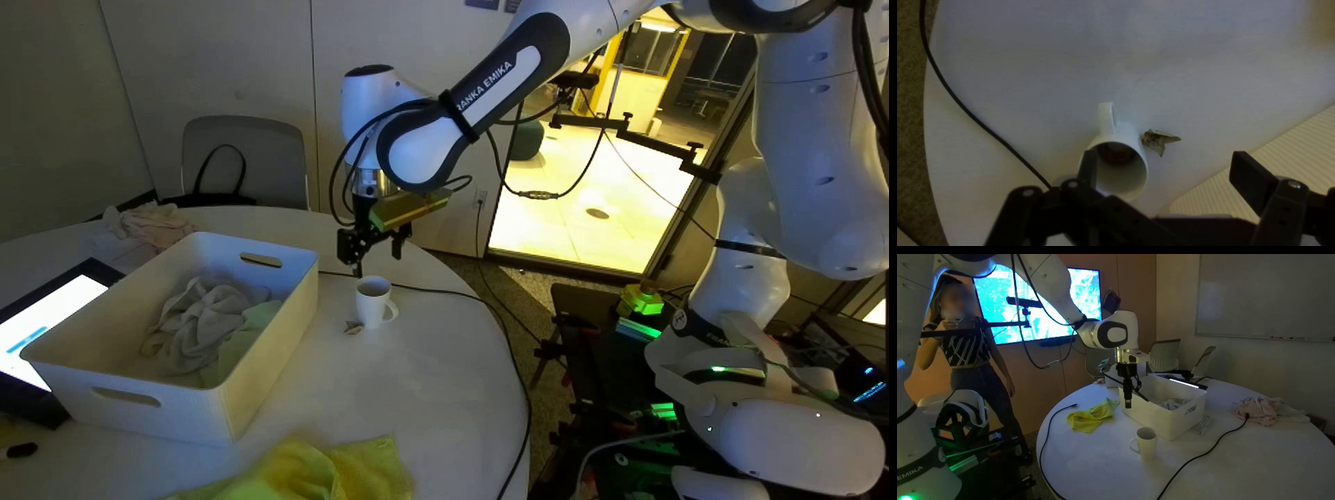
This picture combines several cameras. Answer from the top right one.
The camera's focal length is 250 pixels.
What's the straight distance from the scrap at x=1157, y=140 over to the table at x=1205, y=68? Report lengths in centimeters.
About 12cm.
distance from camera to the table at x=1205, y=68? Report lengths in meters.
Roughly 0.34m.
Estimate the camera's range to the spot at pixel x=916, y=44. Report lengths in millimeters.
The depth is 1127mm.
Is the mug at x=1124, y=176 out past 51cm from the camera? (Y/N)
N
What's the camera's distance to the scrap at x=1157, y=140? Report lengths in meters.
About 0.38m.
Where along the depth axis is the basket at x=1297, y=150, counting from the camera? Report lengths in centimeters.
It's about 31cm away.
